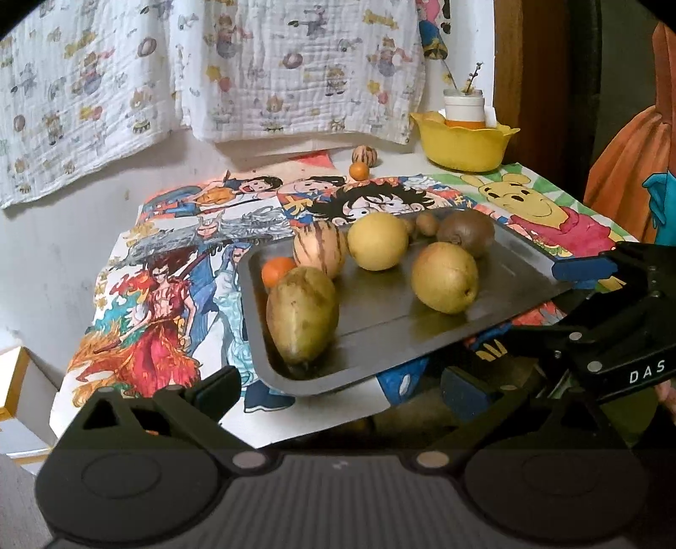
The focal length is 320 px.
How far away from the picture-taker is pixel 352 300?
27.1 cm

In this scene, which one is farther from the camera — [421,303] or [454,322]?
[421,303]

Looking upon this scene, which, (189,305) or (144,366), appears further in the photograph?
(189,305)

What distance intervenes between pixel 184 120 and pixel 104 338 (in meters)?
0.411

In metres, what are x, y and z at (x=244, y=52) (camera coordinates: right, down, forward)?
(-0.164, -0.405, 0.395)

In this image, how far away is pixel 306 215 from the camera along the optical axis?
411 mm

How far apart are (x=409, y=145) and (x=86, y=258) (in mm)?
762

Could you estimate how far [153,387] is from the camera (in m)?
0.201

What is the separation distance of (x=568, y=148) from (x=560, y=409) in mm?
830

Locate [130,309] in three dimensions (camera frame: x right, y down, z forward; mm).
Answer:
(-216, 17, 267)

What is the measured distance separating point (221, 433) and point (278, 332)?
5.11 inches

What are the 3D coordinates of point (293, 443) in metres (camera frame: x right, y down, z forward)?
(-0.029, 0.090, 0.170)

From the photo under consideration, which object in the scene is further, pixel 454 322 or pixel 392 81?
pixel 392 81

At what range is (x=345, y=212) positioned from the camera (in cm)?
41.5

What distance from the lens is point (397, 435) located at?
6.86 inches

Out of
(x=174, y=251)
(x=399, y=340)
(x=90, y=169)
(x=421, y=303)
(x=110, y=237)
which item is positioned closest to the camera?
(x=399, y=340)

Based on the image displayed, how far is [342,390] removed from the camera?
195 mm

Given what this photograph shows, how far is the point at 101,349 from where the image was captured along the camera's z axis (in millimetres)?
224

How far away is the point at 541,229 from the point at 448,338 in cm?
27.9

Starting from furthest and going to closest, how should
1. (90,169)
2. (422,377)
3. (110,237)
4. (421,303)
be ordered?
(110,237), (90,169), (421,303), (422,377)

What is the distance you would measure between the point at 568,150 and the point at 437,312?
2.334 ft

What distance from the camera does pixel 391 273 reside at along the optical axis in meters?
0.297

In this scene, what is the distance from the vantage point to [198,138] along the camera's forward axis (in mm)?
434
